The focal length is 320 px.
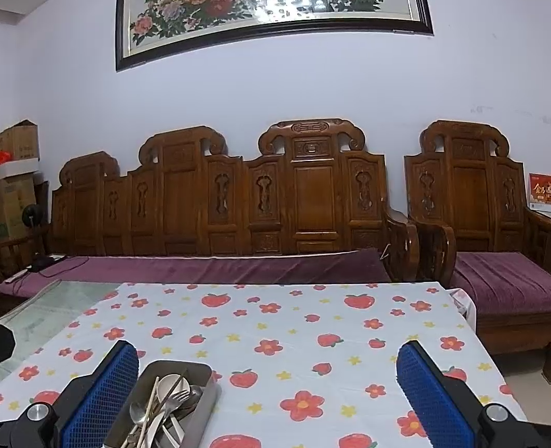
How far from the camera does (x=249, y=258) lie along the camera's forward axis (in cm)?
149.7

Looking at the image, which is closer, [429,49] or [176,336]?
[176,336]

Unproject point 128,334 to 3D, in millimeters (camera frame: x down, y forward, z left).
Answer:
(259, 677, 354)

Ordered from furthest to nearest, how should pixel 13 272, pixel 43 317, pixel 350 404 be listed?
pixel 13 272, pixel 43 317, pixel 350 404

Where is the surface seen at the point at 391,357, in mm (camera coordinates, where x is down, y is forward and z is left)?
(250, 542, -224)

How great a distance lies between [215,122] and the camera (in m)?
1.628

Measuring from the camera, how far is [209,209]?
162.6cm

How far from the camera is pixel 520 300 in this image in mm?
832

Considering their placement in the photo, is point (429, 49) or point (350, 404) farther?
point (429, 49)

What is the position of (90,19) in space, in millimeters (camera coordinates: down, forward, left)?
(-1446, 1590, 1240)

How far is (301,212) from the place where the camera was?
60.71 inches

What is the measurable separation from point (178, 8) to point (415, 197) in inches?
66.17

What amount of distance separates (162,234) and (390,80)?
1.452 meters

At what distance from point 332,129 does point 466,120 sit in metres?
0.723

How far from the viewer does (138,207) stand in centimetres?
170.6

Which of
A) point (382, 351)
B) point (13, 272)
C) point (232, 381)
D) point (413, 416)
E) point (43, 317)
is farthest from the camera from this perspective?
point (13, 272)

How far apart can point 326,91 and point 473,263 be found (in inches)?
41.87

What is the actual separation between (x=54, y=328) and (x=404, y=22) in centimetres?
196.2

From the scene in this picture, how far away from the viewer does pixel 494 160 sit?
1.347m

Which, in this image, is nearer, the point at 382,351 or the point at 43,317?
the point at 382,351

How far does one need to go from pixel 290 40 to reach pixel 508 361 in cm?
179.0

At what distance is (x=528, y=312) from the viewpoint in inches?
32.04

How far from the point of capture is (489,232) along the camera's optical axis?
1.353 metres
